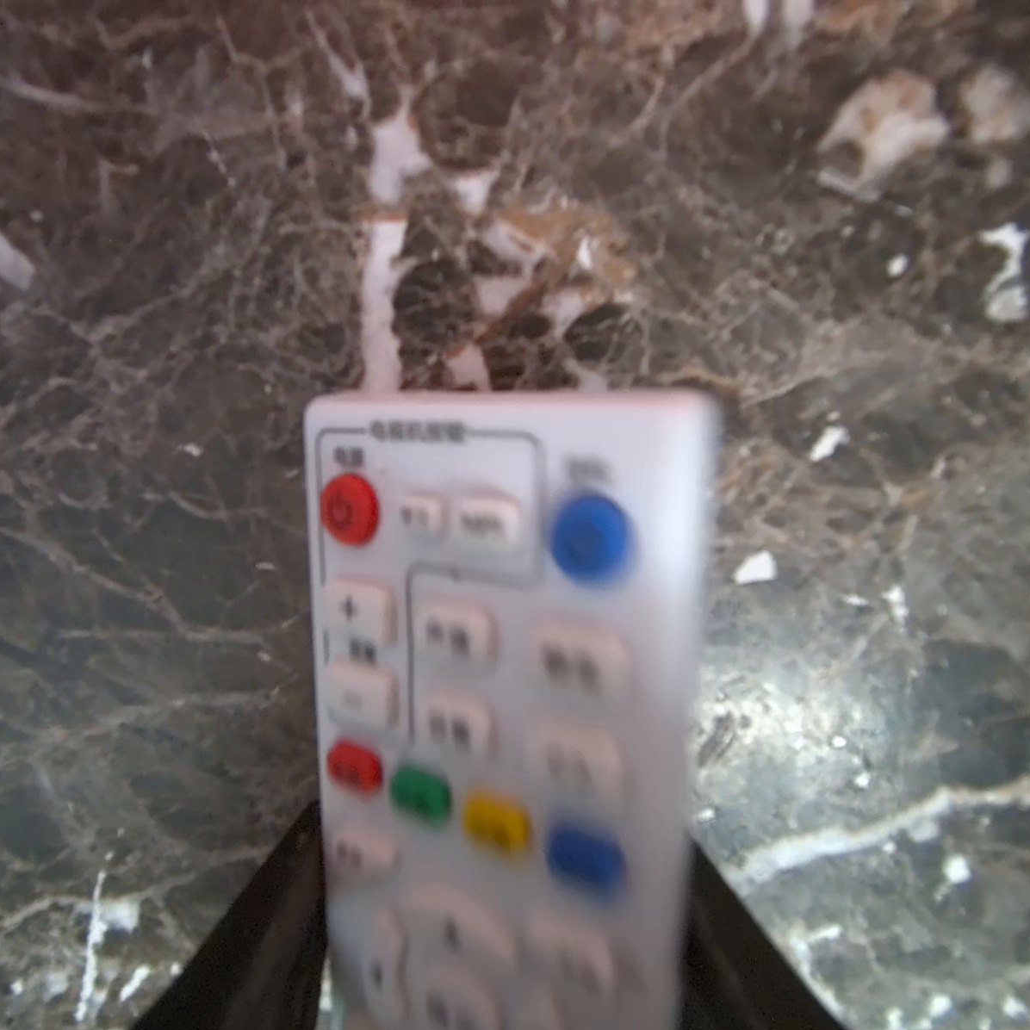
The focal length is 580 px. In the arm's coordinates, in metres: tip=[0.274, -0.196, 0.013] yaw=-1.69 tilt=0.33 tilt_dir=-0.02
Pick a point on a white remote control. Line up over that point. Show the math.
White remote control: pixel (515, 518)
Spot straight below the gripper: (472, 833)
Gap right in the picture ≈ 0.006 m
Gap up in the picture ≈ 0.052 m
Picture right, in the arm's axes = (cos(yaw), sin(yaw)) = (cos(-1.69), sin(-1.69)) = (-0.119, -0.993)
Picture up, in the arm's axes = (-sin(yaw), cos(yaw)) = (0.993, -0.119)
Move = gap right × picture right + gap up × picture up = 0.006 × (-0.119, -0.993) + 0.052 × (0.993, -0.119) = (0.051, -0.012) m
Goal = tip + move = (0.274, -0.196) + (0.051, -0.012) = (0.325, -0.208) m
Distance to move = √(0.051² + (-0.012)²) = 0.052 m
Lined up before the move (within 0.02 m)? 0.052 ≥ 0.02, so no
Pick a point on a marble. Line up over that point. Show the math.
Marble: pixel (50, 234)
Spot straight below the gripper: (472, 833)
Gap right in the picture ≈ -0.063 m
Gap up in the picture ≈ 0.087 m
Picture right, in the arm's axes = (cos(yaw), sin(yaw)) = (cos(-1.69), sin(-1.69)) = (-0.119, -0.993)
Picture up, in the arm's axes = (-sin(yaw), cos(yaw)) = (0.993, -0.119)
Move = gap right × picture right + gap up × picture up = -0.063 × (-0.119, -0.993) + 0.087 × (0.993, -0.119) = (0.094, 0.052) m
Goal = tip + move = (0.274, -0.196) + (0.094, 0.052) = (0.368, -0.144) m
Distance to move = √(0.094² + 0.052²) = 0.107 m
Lined up before the move (within 0.02 m)? 0.107 ≥ 0.02, so no
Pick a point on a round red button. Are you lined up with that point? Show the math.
Round red button: pixel (349, 493)
Spot straight below the gripper: (472, 833)
Gap right in the picture ≈ -0.014 m
Gap up in the picture ≈ 0.054 m
Picture right, in the arm's axes = (cos(yaw), sin(yaw)) = (cos(-1.69), sin(-1.69)) = (-0.119, -0.993)
Picture up, in the arm's axes = (-sin(yaw), cos(yaw)) = (0.993, -0.119)
Move = gap right × picture right + gap up × picture up = -0.014 × (-0.119, -0.993) + 0.054 × (0.993, -0.119) = (0.055, 0.007) m
Goal = tip + move = (0.274, -0.196) + (0.055, 0.007) = (0.329, -0.189) m
Distance to move = √(0.055² + 0.007²) = 0.055 m
Lined up (within 0.02 m)? 0.055 ≥ 0.02, so no
